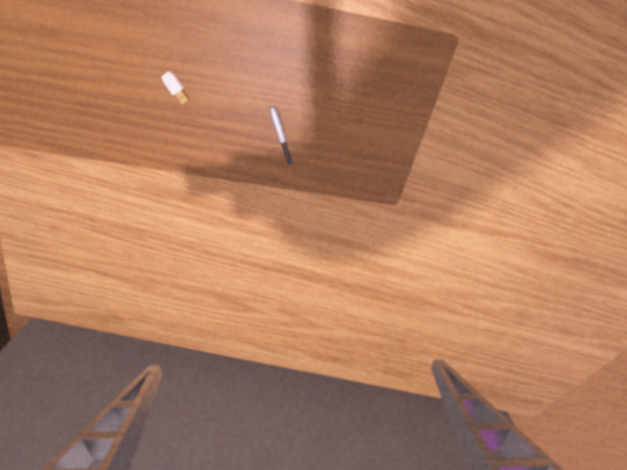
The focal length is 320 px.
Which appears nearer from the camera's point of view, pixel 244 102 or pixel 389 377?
pixel 244 102

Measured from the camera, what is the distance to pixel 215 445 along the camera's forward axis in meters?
0.54

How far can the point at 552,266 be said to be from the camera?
515 millimetres

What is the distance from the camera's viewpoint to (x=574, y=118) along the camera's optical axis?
39.1 centimetres

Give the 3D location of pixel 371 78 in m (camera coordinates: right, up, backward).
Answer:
(0.063, 0.172, -0.355)

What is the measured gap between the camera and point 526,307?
561 mm

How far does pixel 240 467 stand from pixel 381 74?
0.61m

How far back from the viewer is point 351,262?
492 millimetres

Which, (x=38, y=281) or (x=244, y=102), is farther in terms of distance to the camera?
(x=38, y=281)

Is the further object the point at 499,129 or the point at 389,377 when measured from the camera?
the point at 389,377

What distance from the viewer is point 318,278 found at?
19.93 inches

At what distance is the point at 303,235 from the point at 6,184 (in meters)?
0.39

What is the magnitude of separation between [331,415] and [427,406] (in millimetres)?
252

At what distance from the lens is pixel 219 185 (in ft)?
1.36

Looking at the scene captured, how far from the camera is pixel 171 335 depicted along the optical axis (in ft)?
1.84

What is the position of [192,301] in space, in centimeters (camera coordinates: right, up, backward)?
(-20.0, -10.9, -52.1)

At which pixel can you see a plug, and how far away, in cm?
(280, 132), 37.0 cm

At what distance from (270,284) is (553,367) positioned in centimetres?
59.3
